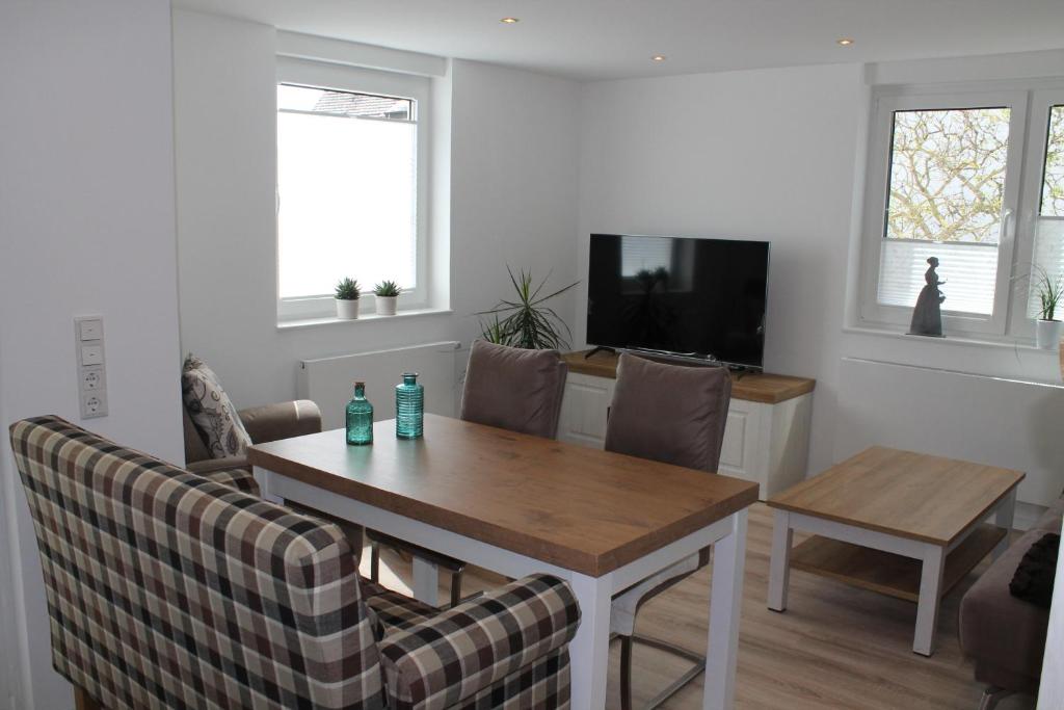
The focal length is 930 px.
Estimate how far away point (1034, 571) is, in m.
2.715
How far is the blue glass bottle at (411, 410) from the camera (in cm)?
314.1
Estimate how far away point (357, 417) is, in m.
3.031
